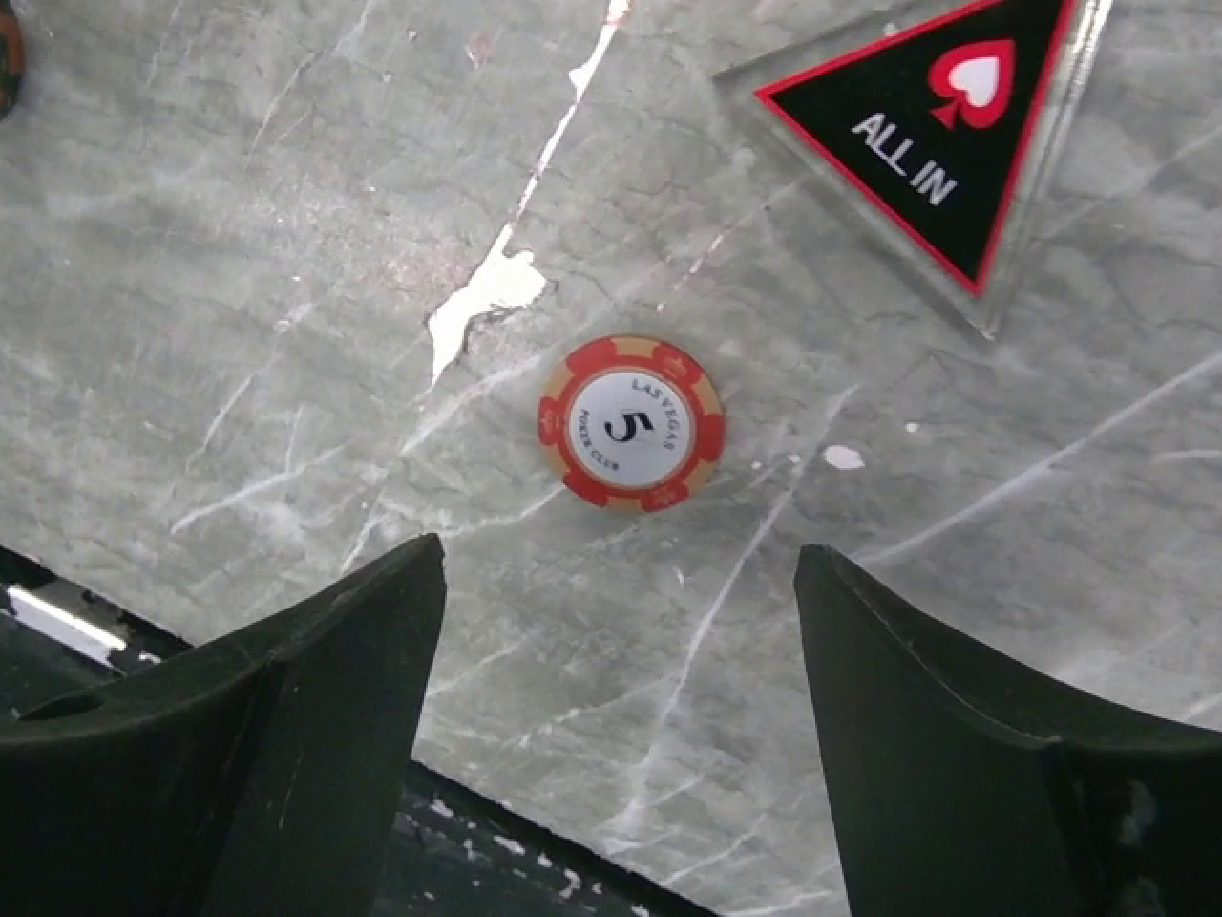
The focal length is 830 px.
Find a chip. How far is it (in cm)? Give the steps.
Location: (631, 409)
Endpoints: (539, 424), (724, 424)
Span in the image = 724 - 539 = 185 px
Real span ~ 4.0 cm
Distance from the camera = focal length * real span / span in the image = 830 * 4.0 / 185 = 17.9 cm
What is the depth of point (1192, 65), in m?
0.144
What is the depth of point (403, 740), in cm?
12.6
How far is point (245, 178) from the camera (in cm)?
16.7
